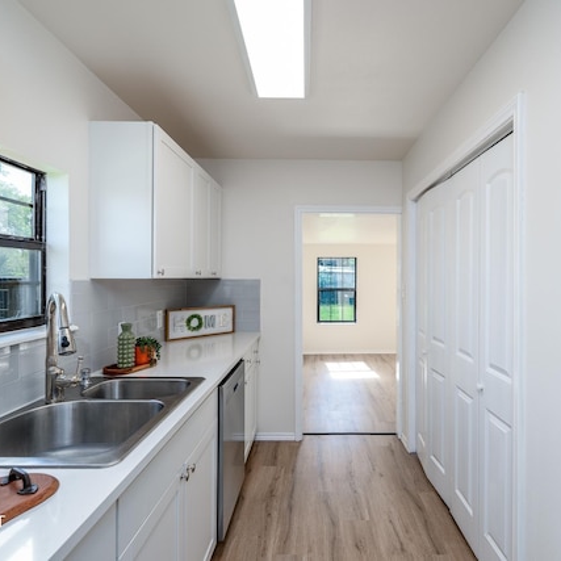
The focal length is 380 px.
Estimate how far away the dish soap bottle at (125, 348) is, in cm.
204.3
